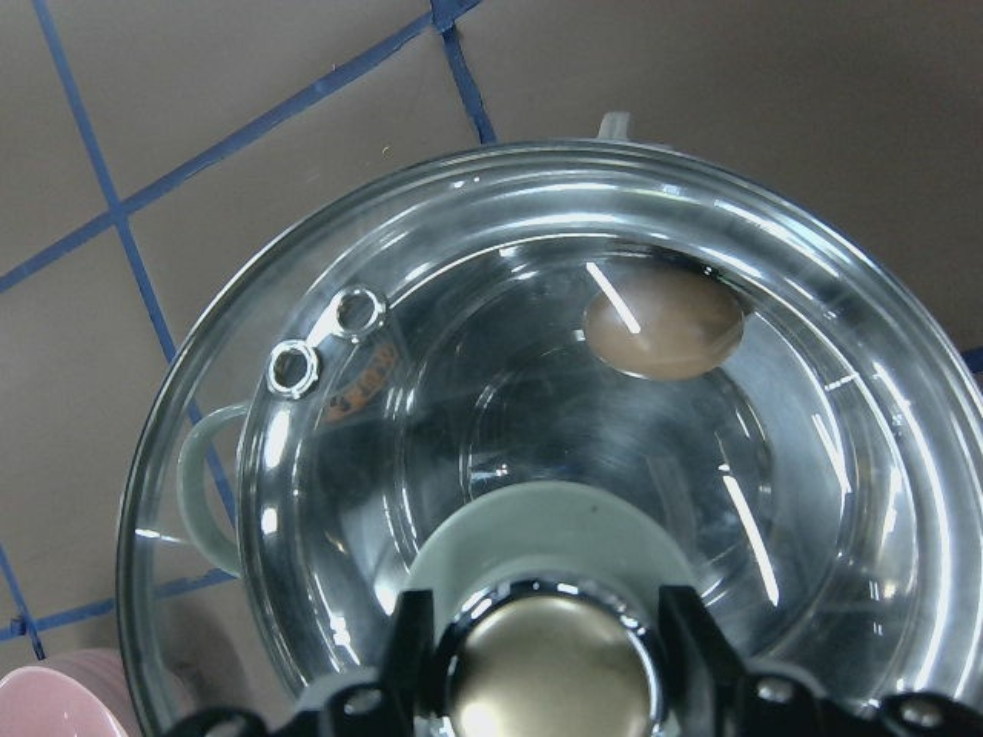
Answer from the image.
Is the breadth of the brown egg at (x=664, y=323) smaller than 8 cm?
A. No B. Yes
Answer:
B.
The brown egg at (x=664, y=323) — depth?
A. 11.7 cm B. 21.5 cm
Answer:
B.
